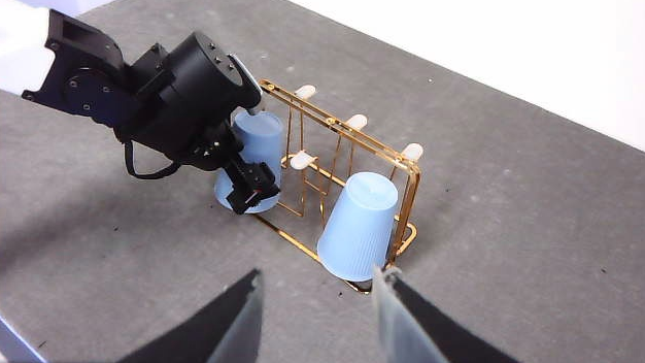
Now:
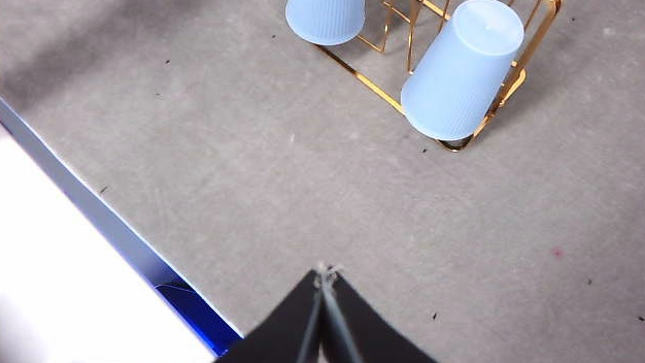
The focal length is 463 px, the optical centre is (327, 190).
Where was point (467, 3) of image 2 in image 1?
[356, 175]
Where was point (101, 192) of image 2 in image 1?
[39, 347]
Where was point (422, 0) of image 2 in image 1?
[331, 177]
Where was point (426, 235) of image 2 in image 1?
out of view
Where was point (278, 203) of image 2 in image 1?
hidden
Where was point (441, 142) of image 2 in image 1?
[351, 284]
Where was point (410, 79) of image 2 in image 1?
[322, 235]
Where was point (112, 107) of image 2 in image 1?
[60, 269]
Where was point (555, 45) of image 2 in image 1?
[436, 209]
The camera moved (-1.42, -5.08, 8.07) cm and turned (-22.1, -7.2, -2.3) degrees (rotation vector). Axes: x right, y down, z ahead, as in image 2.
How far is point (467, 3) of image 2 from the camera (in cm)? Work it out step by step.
In image 1: (356, 175)
Lens distortion: small
Corrected for the turn = (356, 175) rotated by (22.1, 7.2, 2.3) degrees = (426, -15)
Disparity in x = 426 - 467 = -41 px
Pixels from centre = 426 - 327 = 99 px
Depth = (focal length * move right - pixels from centre * move ahead) / disparity = (463 * (-1.42) - 99 * 8.07) / (-41) = (-657.46 - 798.93) / (-41) = -1456.39 / (-41) = 35.5 cm
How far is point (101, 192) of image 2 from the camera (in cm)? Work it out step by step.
In image 1: (39, 347)
Lens distortion: small
Corrected for the turn = (39, 347) rotated by (22.1, 7.2, 2.3) degrees = (123, 149)
Disparity in y = 149 - 192 = -43 px
Pixels from centre = 149 - 190 = -41 px
Depth = (focal length * move down - pixels from centre * move ahead) / disparity = (463 * (-5.08) - (-41) * 8.07) / (-43) = (-2352.04 - (-330.87)) / (-43) = -2021.17 / (-43) = 47.0 cm
